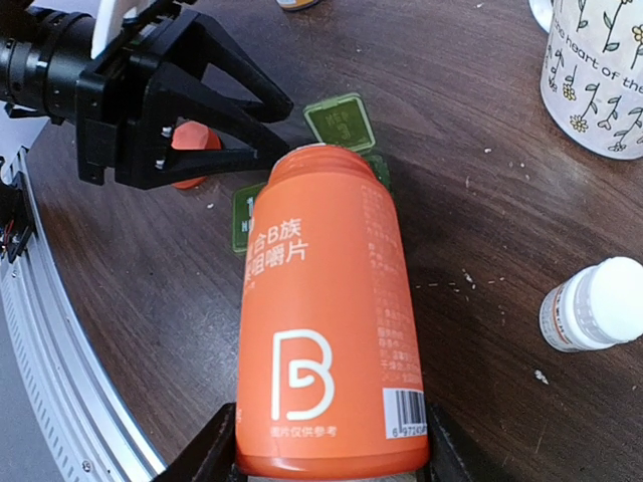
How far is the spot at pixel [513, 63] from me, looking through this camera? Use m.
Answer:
It's roughly 0.189 m from the lens.
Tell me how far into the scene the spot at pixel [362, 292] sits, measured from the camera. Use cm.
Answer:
8.1 cm from the camera.
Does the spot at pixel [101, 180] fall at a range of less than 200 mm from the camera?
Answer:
yes
